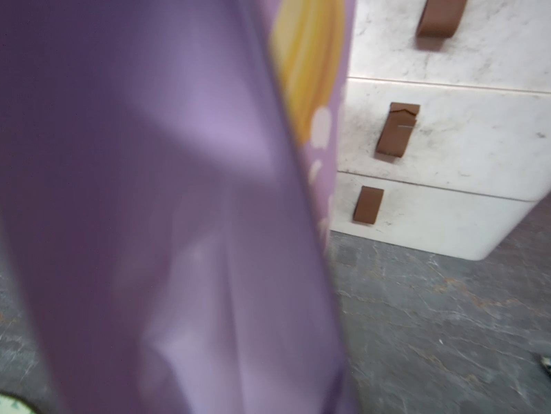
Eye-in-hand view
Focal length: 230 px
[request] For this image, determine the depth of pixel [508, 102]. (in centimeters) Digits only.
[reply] 17.8
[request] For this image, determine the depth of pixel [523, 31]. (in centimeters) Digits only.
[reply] 15.7
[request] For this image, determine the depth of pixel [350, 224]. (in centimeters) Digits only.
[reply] 27.0
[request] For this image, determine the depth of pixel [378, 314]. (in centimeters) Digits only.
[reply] 21.5
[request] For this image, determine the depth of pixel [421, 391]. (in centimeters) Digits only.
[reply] 17.7
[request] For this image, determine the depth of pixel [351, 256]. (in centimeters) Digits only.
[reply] 25.8
